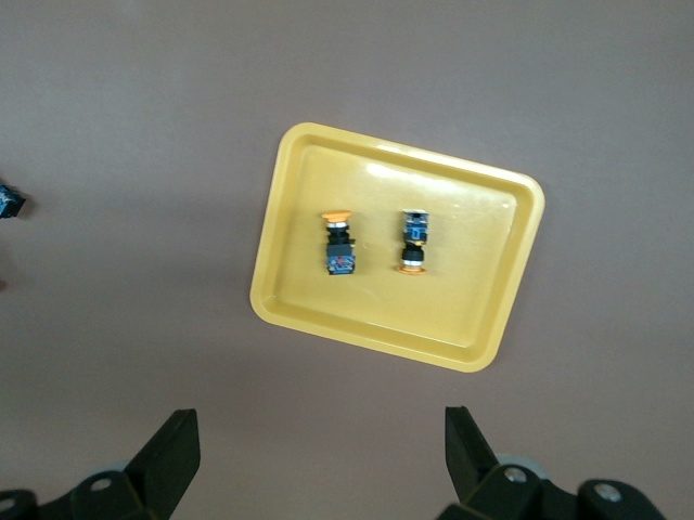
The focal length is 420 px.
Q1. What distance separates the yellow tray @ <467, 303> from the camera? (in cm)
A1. Looks like 56.5 centimetres.

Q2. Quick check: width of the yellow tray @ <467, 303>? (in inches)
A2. 13.2 inches wide.

